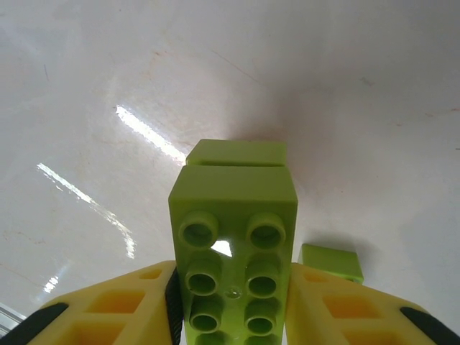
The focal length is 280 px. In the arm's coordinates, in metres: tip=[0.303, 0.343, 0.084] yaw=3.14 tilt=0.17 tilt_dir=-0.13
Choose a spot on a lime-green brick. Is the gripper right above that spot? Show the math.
Lime-green brick: at (338, 262)
Where the gripper would land: (232, 273)
Gap right in the image ≈ 0.050 m
Gap up in the image ≈ -0.041 m, after correcting for the viewing angle (in raw pixels, the point is above the landing spot)
Image right, in the arm's axes = (cos(yaw), sin(yaw)) = (cos(3.14), sin(3.14)) = (-1.000, 0.002)
Image up, in the arm's axes = (-sin(yaw), cos(yaw)) = (-0.002, -1.000)
Move = gap right × image right + gap up × image up = 0.050 × (-1.000, 0.002) + (-0.041) × (-0.002, -1.000) = (-0.050, 0.041) m
Target = tip + move = (0.303, 0.343) + (-0.050, 0.041) = (0.253, 0.384) m
Distance to move = √((-0.050)² + 0.041²) = 0.065 m
Lined up (within 0.02 m)? 0.065 ≥ 0.02, so no
